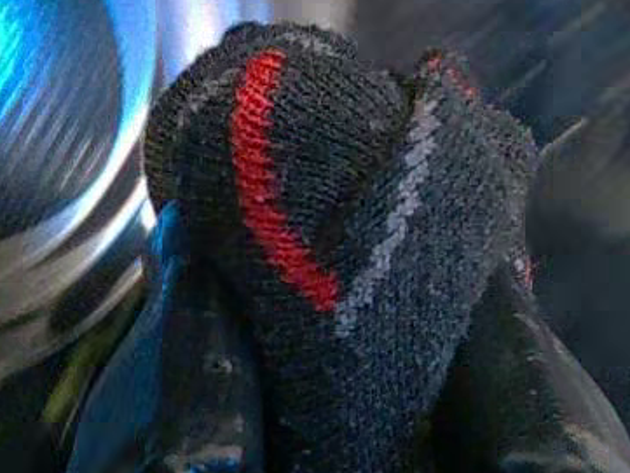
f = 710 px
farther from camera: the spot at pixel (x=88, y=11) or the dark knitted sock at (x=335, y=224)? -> the spot at pixel (x=88, y=11)
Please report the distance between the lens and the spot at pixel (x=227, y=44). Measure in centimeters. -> ~7 centimeters
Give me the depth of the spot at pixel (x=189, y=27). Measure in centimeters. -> ~53 centimeters
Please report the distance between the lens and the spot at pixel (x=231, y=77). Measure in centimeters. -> ~6 centimeters
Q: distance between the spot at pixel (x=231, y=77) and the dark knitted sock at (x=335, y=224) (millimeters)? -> ~17 millimeters
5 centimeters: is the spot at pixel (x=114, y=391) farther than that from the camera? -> yes
